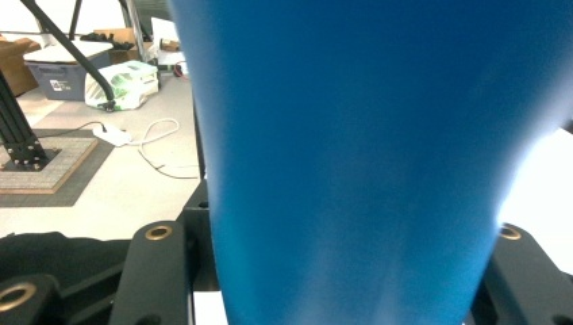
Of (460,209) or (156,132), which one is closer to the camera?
(460,209)

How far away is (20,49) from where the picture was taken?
271.3cm

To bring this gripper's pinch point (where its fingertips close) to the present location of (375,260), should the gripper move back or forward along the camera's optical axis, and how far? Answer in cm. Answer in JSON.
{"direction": "back", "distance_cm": 5.6}

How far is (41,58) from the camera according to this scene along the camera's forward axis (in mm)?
2584

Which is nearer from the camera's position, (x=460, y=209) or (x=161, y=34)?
(x=460, y=209)

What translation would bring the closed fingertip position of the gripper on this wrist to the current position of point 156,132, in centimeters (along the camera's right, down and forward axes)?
(-93.7, -22.2, 197.9)

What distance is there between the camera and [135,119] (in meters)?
2.28

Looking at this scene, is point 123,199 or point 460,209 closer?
point 460,209

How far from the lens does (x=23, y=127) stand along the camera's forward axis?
1683 millimetres

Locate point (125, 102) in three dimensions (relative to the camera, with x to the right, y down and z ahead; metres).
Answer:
(-1.405, -0.522, 2.551)

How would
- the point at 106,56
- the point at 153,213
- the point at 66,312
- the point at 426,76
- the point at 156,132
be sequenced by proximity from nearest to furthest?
the point at 426,76
the point at 66,312
the point at 153,213
the point at 156,132
the point at 106,56

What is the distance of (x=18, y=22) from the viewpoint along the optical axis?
9.816ft

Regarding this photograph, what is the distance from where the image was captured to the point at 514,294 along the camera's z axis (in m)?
0.06

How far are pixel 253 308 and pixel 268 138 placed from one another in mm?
43

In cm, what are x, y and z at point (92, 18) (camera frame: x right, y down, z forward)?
(-216.7, -160.9, 326.4)

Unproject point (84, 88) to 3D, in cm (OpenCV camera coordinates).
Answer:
(-177.4, -64.6, 256.6)

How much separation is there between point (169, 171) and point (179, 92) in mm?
1292

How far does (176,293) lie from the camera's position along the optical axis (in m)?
0.06

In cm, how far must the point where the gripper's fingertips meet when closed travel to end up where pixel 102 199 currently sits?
169.7

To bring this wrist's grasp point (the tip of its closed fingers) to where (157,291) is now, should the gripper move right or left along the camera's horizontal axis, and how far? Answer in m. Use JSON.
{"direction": "left", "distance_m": 0.035}

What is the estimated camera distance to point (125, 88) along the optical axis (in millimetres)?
2570

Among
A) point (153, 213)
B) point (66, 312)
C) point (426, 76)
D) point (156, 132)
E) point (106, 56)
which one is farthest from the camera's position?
point (106, 56)

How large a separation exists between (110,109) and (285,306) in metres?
2.87

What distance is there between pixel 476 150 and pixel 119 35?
152.62 inches

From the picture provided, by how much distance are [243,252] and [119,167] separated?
6.382 ft

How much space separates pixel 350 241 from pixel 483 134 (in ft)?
0.09

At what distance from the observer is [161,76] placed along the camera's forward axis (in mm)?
3083
